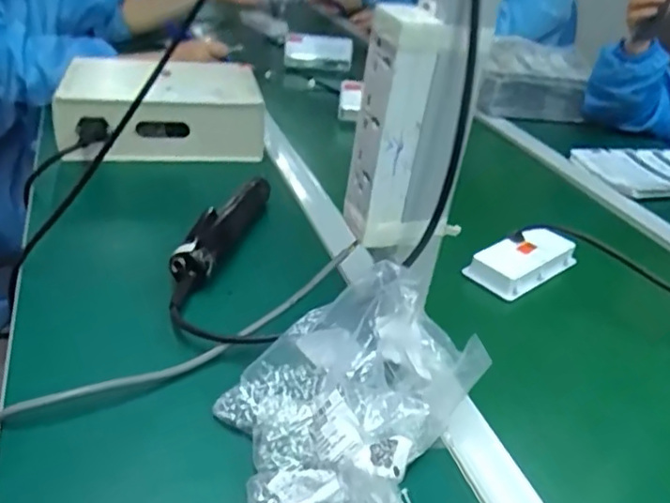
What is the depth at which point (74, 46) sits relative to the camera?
3.111 feet

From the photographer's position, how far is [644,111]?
110.4cm

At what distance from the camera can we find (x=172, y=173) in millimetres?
804

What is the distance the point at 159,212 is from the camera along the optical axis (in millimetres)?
717

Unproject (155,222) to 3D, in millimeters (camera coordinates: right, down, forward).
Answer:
(-210, -33, 707)

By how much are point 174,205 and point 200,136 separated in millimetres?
128

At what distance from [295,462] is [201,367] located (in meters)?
0.129

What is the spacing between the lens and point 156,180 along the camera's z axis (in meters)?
0.774

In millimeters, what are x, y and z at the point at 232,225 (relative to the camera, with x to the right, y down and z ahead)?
(-109, -27, 640)

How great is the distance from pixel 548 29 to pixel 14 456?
5.385 feet

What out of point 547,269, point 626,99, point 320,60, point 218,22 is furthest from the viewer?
point 218,22

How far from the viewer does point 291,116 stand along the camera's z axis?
1305 millimetres

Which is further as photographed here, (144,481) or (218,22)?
(218,22)

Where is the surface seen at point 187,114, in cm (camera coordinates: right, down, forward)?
(-19.2, -17.7, 78.5)

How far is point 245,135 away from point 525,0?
1.047 m

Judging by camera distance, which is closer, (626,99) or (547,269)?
(547,269)

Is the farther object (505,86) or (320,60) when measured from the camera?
(320,60)

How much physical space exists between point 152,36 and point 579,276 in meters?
1.002

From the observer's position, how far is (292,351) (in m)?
0.469

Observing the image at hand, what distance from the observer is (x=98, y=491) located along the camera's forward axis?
0.448 metres

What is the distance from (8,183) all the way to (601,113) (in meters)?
1.112

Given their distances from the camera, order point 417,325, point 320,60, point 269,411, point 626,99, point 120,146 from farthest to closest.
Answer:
point 320,60 > point 626,99 > point 120,146 > point 417,325 > point 269,411

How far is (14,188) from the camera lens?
1142 mm
